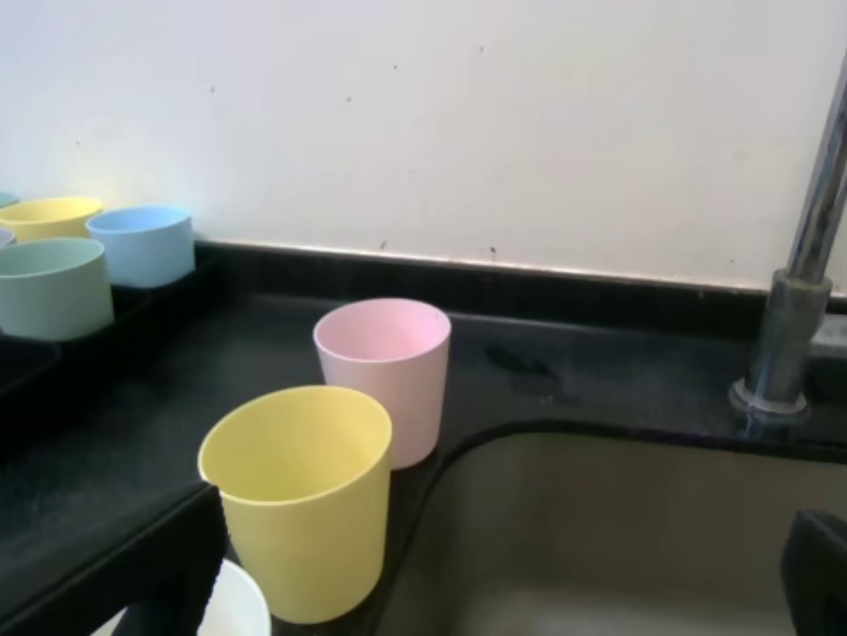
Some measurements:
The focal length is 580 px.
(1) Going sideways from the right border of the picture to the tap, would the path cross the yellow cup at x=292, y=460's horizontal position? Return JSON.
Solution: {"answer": "no"}
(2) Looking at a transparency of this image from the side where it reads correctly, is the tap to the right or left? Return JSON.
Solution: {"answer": "right"}
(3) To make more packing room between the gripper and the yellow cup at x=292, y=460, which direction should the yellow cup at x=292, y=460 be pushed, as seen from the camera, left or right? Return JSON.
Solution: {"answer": "left"}
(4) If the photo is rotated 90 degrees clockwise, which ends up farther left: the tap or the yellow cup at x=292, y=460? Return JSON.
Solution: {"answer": "the yellow cup"}
